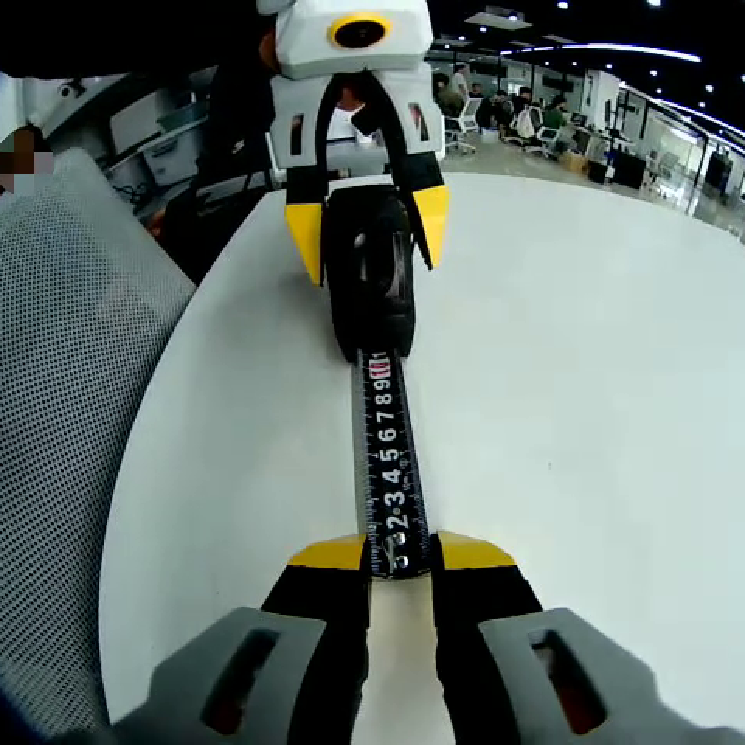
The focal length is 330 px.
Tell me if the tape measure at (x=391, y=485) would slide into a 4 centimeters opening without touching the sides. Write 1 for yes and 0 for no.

1

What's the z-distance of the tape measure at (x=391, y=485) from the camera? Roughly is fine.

13 centimeters.

